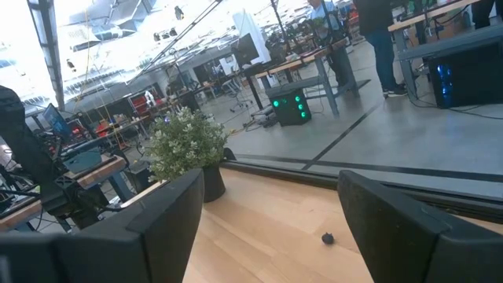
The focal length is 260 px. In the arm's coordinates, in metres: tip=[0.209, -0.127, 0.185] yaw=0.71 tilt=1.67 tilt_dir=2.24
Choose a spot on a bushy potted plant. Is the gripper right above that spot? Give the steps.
Bushy potted plant: at (185, 145)
Going straight down, the gripper lands: below the image
Error right in the image ≈ -0.170 m
Error up in the image ≈ 0.396 m
Image right, in the arm's axes = (cos(yaw), sin(yaw)) = (cos(0.71), sin(0.71)) = (0.758, 0.652)
Image up, in the arm's axes = (-sin(yaw), cos(yaw)) = (-0.652, 0.758)
Move = error right × image right + error up × image up = -0.170 × (0.758, 0.652) + 0.396 × (-0.652, 0.758) = (-0.387, 0.189) m
New position = tip + move = (0.209, -0.127) + (-0.387, 0.189) = (-0.178, 0.062) m
Distance to move = √((-0.387)² + 0.189²) = 0.431 m
Lined up (within 0.02 m)? 0.431 ≥ 0.02, so no
